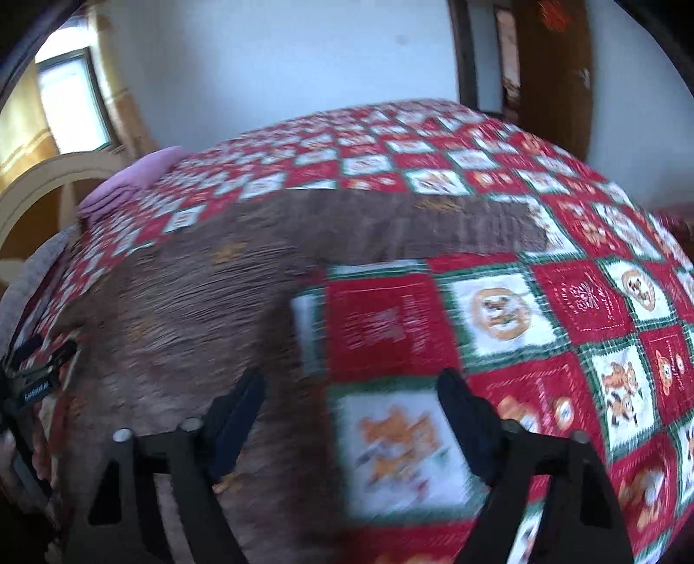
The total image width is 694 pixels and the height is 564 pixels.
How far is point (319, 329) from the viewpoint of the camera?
21.0 centimetres

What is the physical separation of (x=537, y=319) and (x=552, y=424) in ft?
0.29

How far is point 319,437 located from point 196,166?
108.6cm

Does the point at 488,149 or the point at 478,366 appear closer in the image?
the point at 478,366

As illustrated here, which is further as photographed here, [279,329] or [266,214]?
[266,214]

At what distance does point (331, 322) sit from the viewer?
213mm

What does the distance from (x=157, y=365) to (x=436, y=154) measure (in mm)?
537

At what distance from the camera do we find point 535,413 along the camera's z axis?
0.436 feet

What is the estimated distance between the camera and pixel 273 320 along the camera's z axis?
219 mm

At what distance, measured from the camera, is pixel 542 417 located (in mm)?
129

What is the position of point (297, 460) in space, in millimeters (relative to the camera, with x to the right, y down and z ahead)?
(-32, 99, 140)

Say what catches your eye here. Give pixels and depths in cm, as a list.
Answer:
- sweater (182, 313): 25.6 cm

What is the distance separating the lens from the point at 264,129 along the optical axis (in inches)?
40.15

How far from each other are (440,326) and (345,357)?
7.5 centimetres

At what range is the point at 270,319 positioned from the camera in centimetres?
22.1

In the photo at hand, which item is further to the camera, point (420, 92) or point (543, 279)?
point (420, 92)

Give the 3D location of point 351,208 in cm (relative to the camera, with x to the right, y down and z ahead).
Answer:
(0.3, -11.2, 31.8)

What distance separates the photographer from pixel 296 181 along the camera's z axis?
425 millimetres
